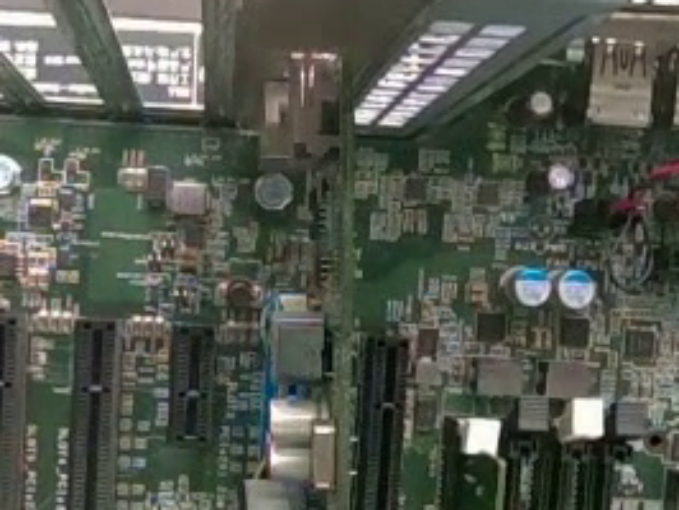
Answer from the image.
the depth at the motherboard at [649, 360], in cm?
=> It's 22.8 centimetres away.
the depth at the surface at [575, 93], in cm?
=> It's 22.0 centimetres away.
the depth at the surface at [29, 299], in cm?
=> It's 21.2 centimetres away.
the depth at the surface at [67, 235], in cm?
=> It's 21.3 centimetres away.
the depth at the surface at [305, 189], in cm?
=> It's 21.9 centimetres away.
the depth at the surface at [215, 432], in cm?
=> It's 21.6 centimetres away.
